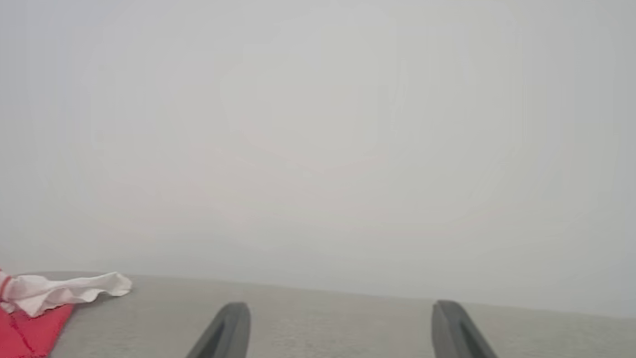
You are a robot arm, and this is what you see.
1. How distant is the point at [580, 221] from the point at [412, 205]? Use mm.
Straight line: 172 mm.
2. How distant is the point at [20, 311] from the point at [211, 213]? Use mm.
Straight line: 243 mm.
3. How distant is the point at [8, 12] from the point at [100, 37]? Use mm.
Straight line: 149 mm.
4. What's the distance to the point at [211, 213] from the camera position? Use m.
The depth is 0.601 m.
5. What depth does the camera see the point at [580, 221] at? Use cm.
Approximately 45.4 cm.
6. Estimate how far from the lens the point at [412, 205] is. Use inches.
Close to 20.0 in.
